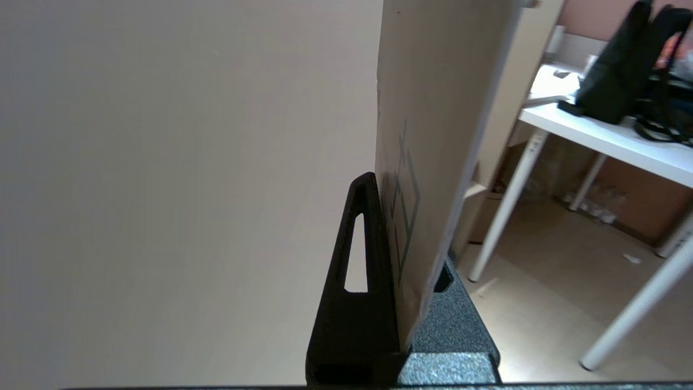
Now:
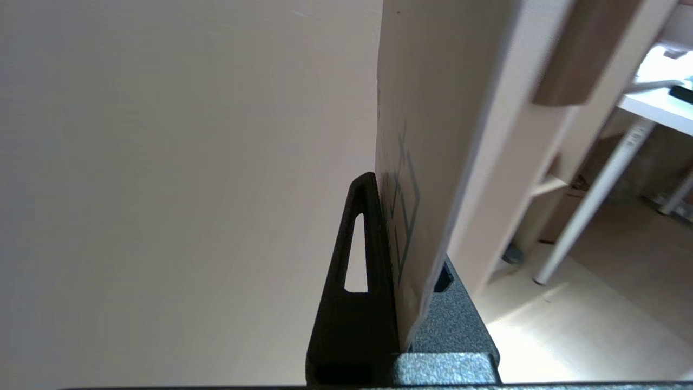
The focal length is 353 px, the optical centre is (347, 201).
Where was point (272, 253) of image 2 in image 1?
[207, 263]
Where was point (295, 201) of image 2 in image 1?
[225, 212]
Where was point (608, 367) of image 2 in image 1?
[534, 350]
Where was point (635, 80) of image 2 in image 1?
[530, 96]
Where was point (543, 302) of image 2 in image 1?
[477, 298]
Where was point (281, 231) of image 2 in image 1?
[214, 241]
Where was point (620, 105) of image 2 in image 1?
[520, 118]
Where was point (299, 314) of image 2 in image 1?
[238, 321]
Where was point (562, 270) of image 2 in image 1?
[490, 267]
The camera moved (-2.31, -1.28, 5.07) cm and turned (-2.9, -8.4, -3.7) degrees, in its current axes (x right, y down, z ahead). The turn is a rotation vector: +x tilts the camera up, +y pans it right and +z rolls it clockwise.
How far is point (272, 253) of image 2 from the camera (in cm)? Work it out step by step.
In image 1: (207, 263)
Lens distortion: small
Without the rotation = (207, 263) rotated by (2.9, 8.4, 3.7) degrees = (262, 235)
Shift in y = 235 - 253 = -18 px
Pixels from centre = 235 - 201 = 34 px
Depth = (focal length × move down - pixels from centre × move ahead) / shift = (353 × (-1.28) - 34 × 5.07) / (-18) = (-451.84 - 172.38) / (-18) = -624.22 / (-18) = 34.7 cm
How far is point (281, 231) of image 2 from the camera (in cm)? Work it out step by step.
In image 1: (214, 241)
Lens distortion: small
Without the rotation = (214, 241) rotated by (2.9, 8.4, 3.7) degrees = (269, 215)
Shift in y = 215 - 231 = -16 px
Pixels from centre = 215 - 201 = 14 px
Depth = (focal length × move down - pixels from centre × move ahead) / shift = (353 × (-1.28) - 14 × 5.07) / (-16) = (-451.84 - 70.98) / (-16) = -522.82 / (-16) = 32.7 cm
